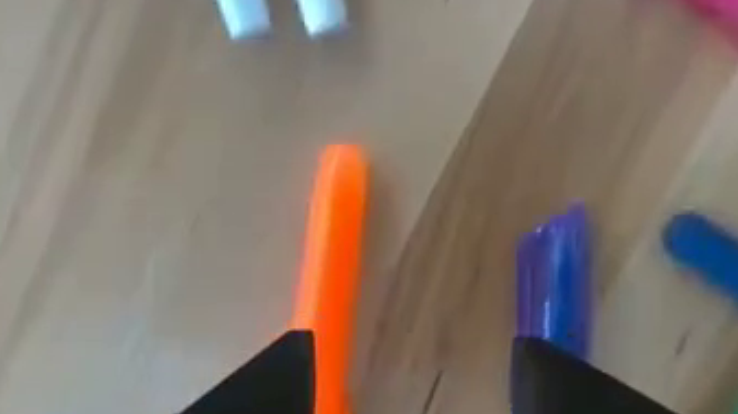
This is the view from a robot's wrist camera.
Input: Would you say the spot at pixel (58, 108) sits under 20 cm away from the camera? Yes or no?
Output: Yes
Input: does the camera sit more than 20 cm from the orange marker at (329, 320)
Yes or no?
Output: No
Input: Please report the distance between the lens and the spot at pixel (318, 211). Report lengths in centimeters. No need to be exact.
Output: 15 cm
Input: Let me know the depth of the purple marker at (552, 320). Report lengths in centimeters. No need to be exact.
Output: 15 cm
Input: Tell me how far it is between the spot at pixel (550, 62) and the purple marker at (552, 320). Report lengths in centimeters. No need to be exact.
Output: 5 cm
Input: is the spot at pixel (686, 64) further away than 9.2 cm from cam
Yes or no?
Output: Yes
